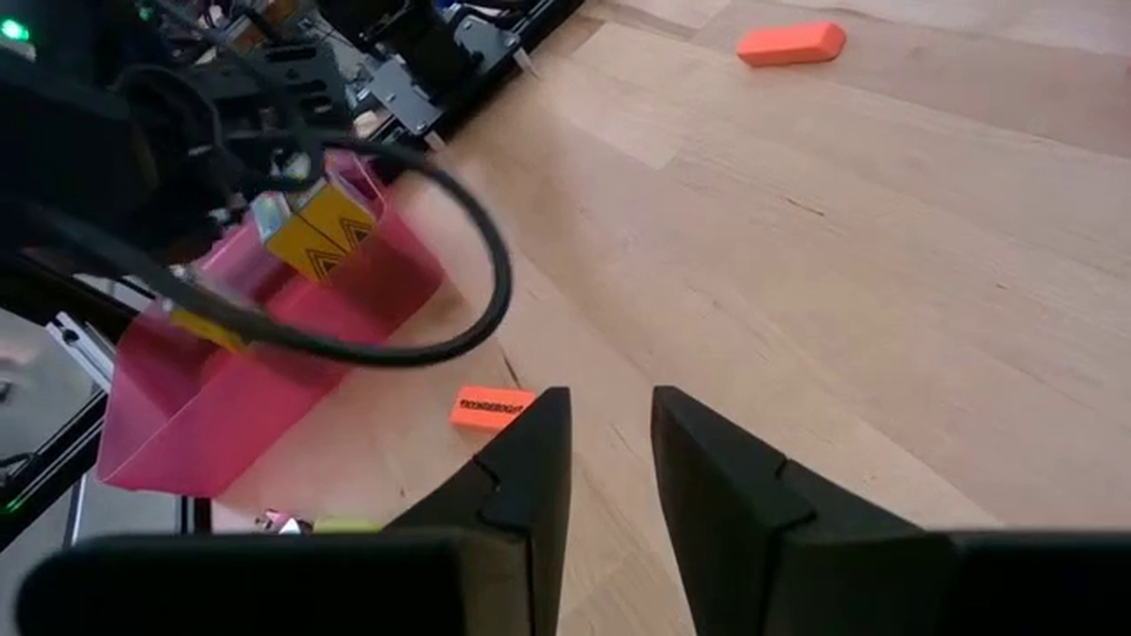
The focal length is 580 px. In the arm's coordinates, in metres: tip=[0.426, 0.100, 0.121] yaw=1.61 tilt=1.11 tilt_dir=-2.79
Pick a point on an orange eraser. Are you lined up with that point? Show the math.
Orange eraser: at (803, 43)
Spot straight below the gripper: (795, 570)
Error right in the image ~ 0.074 m
Error up in the image ~ 0.271 m
Image right, in the arm's axes = (cos(yaw), sin(yaw)) = (cos(1.61), sin(1.61)) = (-0.039, 0.999)
Image up, in the arm's axes = (-sin(yaw), cos(yaw)) = (-0.999, -0.039)
Move = error right * image right + error up * image up = 0.074 * (-0.039, 0.999) + 0.271 * (-0.999, -0.039) = (-0.274, 0.063) m
Goal = tip + move = (0.426, 0.100) + (-0.274, 0.063) = (0.152, 0.163) m
Distance to move = sqrt((-0.274)**2 + 0.063**2) = 0.281 m
Lined up (within 0.02 m)? 0.281 >= 0.02, so no
